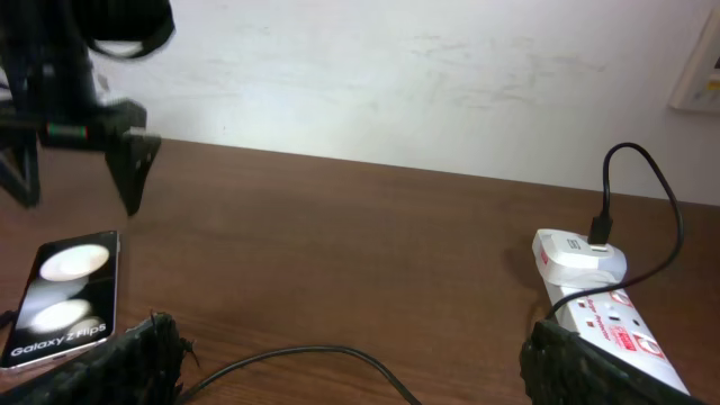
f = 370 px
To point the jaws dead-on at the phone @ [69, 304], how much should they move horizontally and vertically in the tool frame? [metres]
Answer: left 0.26 m and down 0.15 m
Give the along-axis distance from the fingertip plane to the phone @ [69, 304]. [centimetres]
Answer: ~18 cm
